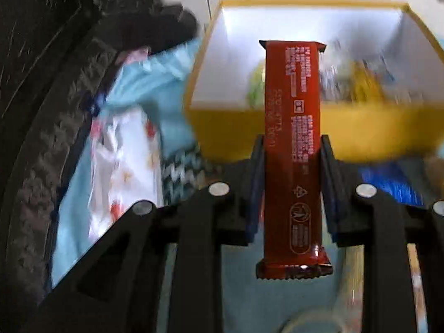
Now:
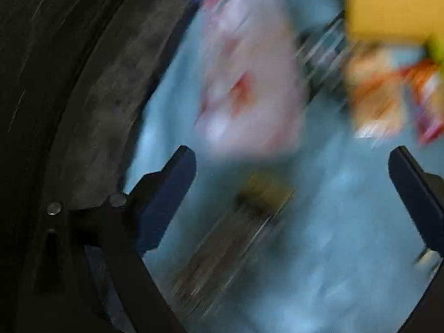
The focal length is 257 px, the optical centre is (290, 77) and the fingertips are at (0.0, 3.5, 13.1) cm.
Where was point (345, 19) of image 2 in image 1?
[200, 147]
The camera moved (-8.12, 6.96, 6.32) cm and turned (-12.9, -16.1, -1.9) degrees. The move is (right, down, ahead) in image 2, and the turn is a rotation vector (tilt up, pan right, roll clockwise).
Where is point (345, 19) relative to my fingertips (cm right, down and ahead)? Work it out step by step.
In image 1: (200, 147)
Lens distortion: too large to triangulate
Estimated depth: about 30.3 cm
Right of the camera: about 6.7 cm
Down from the camera: about -7.2 cm
From the fingertips = (right, down, depth) - fingertips = (6.7, -7.2, 30.3) - (0.0, 3.5, 13.1) = (6.7, -10.7, 17.2) cm
Between the fingers? no
